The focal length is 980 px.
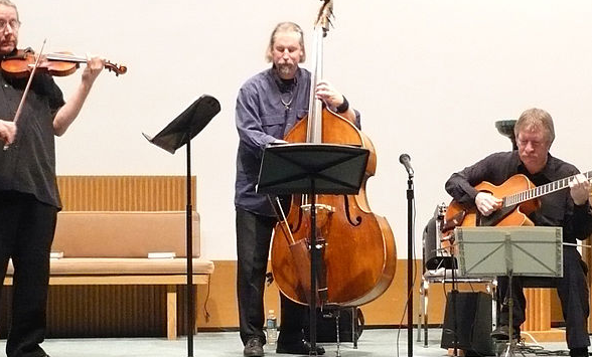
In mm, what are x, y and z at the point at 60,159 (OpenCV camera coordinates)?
(-1584, -129, 6618)

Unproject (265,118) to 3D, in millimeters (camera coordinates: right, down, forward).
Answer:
(-152, -299, 4854)

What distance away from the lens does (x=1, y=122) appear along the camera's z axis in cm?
377

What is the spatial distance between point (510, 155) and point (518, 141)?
7.9 inches

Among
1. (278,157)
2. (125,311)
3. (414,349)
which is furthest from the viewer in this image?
(125,311)

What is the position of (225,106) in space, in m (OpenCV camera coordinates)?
(-0.48, -0.49, 6.68)

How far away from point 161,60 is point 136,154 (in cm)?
66

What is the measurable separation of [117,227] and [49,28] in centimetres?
144

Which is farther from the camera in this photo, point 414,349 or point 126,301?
point 126,301

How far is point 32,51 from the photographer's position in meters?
4.11

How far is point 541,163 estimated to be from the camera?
4.49m

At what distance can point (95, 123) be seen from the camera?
6.63 metres

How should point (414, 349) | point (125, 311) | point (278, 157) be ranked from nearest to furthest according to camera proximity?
point (278, 157) < point (414, 349) < point (125, 311)

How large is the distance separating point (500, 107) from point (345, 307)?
2.95 meters

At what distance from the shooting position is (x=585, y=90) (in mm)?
6954

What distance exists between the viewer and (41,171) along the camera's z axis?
13.8ft

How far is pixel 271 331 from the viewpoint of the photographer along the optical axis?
598 cm

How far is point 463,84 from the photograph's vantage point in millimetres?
6896

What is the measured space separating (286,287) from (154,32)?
2787 millimetres

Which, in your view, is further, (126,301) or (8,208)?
(126,301)

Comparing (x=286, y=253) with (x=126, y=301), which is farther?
(x=126, y=301)

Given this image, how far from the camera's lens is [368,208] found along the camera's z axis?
175 inches

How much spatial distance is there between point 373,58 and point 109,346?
2700 millimetres
